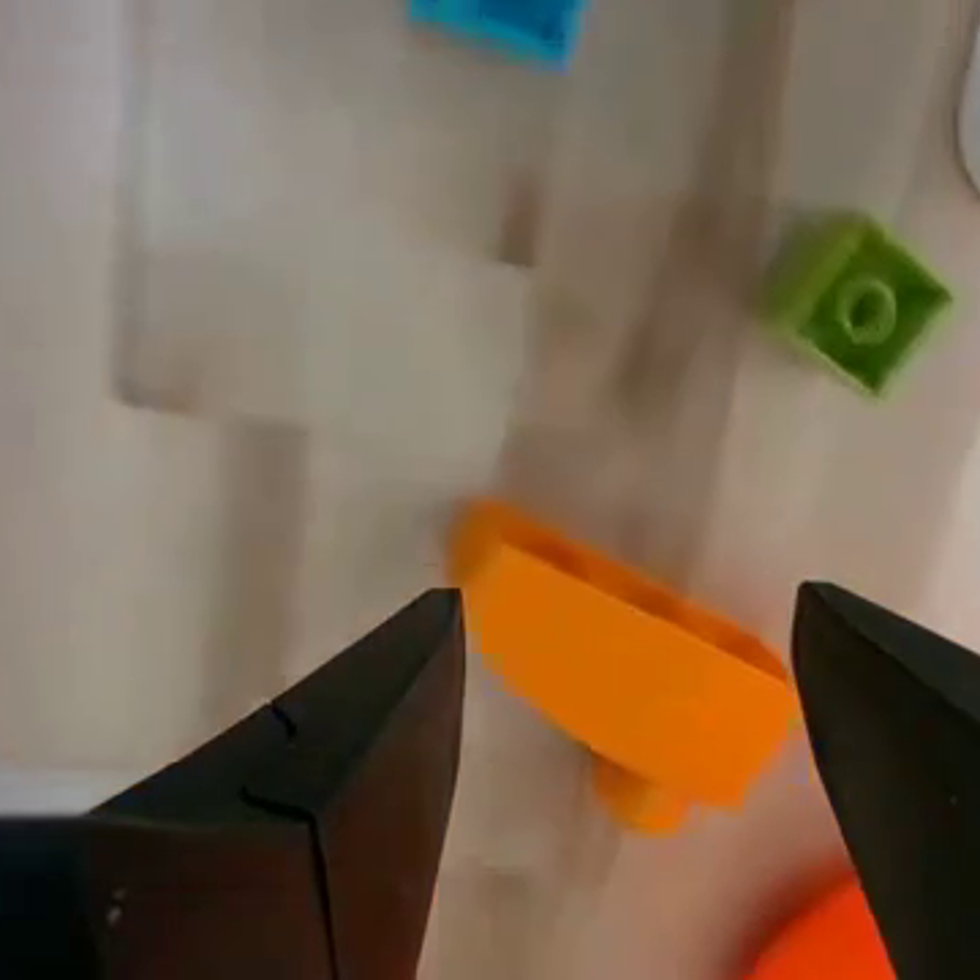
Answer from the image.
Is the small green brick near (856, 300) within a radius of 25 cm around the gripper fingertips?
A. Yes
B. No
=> A.
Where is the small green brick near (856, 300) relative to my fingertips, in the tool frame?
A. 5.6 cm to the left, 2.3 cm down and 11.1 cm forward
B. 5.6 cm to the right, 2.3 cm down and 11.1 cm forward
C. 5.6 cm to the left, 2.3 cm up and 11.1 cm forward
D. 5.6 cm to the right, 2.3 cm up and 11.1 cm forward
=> D.
